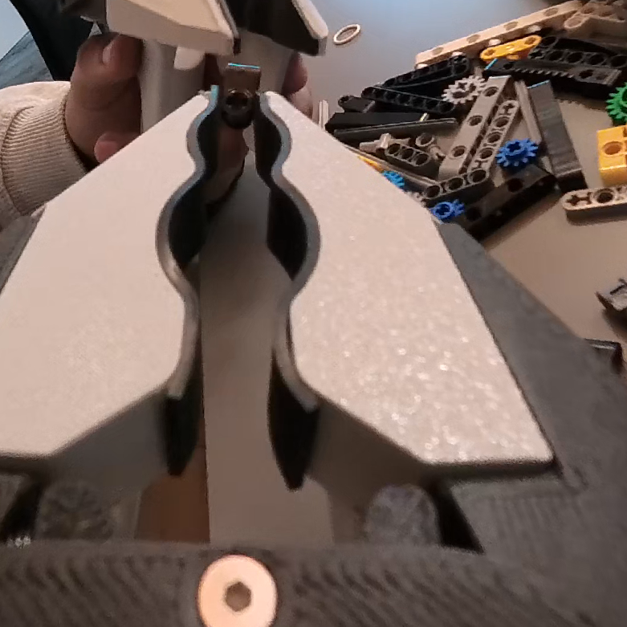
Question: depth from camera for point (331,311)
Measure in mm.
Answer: approximately 83 mm

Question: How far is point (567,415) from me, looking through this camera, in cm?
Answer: approximately 7.6 cm

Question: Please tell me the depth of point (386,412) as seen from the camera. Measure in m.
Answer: approximately 0.074 m

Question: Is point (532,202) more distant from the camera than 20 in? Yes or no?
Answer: no

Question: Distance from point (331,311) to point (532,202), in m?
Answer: approximately 0.151 m

